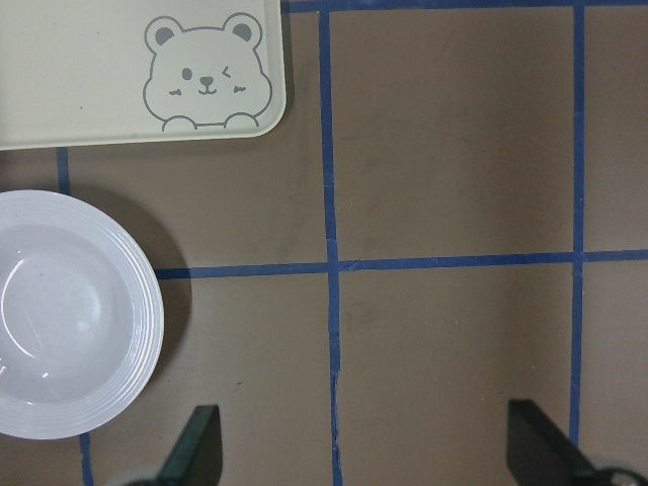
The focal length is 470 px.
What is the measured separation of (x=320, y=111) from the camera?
0.439 m

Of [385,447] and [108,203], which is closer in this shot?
[108,203]

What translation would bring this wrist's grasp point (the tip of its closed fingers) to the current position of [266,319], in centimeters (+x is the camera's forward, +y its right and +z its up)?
(29.9, -7.0, -1.7)

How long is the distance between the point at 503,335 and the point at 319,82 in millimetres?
304

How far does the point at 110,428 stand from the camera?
466 millimetres

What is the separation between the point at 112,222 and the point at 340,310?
0.223 meters

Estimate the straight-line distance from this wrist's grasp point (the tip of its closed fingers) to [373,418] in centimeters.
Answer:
33.8

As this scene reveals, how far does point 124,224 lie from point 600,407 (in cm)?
50.9

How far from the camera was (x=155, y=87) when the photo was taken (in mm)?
429

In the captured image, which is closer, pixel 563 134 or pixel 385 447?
pixel 563 134

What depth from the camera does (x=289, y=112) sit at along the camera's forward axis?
1.436 ft

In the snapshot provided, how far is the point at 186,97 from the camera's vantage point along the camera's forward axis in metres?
0.431

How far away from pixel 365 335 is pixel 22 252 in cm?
32.9

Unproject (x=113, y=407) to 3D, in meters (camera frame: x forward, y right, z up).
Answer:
(0.436, -0.197, -0.153)

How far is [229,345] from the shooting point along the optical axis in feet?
1.511

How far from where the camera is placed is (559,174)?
0.453 metres

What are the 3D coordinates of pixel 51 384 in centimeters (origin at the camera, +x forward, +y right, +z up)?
(44.3, -25.9, -13.3)

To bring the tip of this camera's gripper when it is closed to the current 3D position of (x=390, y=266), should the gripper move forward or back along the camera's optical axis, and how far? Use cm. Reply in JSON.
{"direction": "forward", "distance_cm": 29.7}

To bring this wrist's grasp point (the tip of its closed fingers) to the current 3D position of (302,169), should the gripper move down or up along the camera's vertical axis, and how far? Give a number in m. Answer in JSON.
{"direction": "up", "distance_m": 0.127}

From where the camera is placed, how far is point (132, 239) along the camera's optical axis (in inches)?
16.25

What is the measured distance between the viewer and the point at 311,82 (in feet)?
1.428

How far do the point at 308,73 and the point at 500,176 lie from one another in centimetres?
20.6

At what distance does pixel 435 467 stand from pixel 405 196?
27.8cm

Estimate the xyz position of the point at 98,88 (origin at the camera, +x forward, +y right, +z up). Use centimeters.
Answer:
(42.7, -20.7, 14.1)
